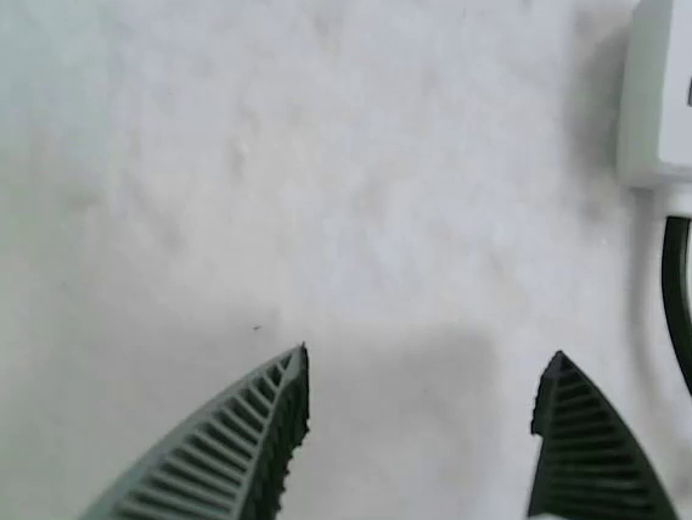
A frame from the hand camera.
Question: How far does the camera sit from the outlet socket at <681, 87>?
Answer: 4.8 inches.

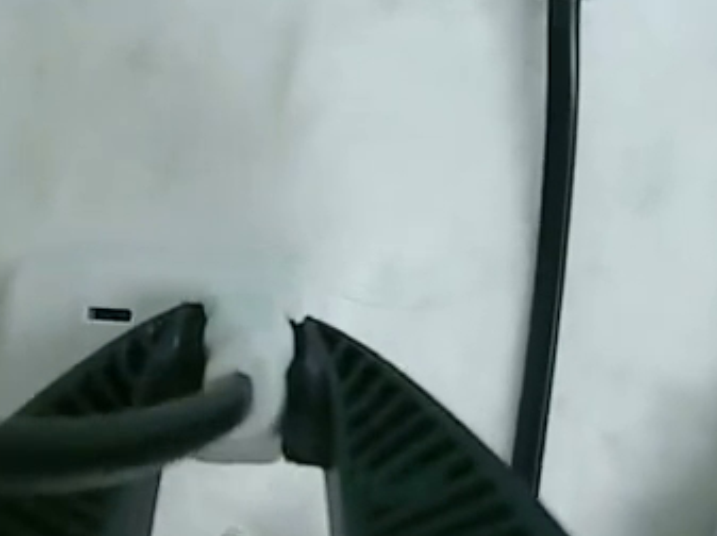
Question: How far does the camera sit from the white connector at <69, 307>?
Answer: 5.5 inches.

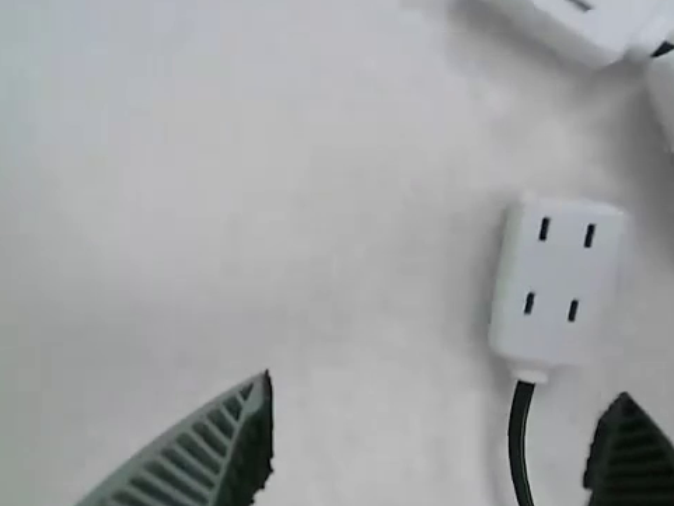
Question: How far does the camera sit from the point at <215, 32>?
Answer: 7.0 inches.

